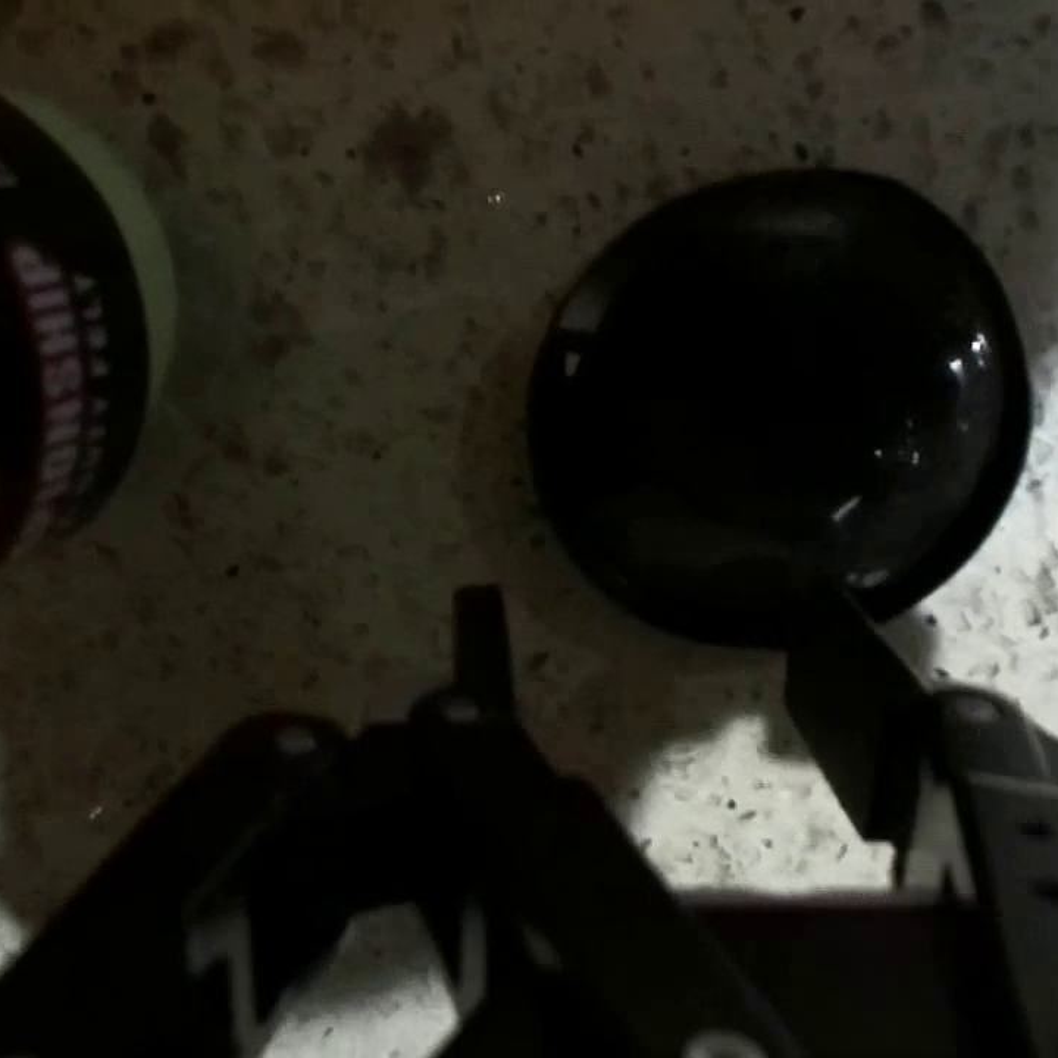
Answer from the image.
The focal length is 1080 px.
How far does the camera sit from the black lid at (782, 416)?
Measured from the camera, the black lid at (782, 416) is 16.0 centimeters away.
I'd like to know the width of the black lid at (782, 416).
The physical width of the black lid at (782, 416) comes out to 7.4 centimeters.
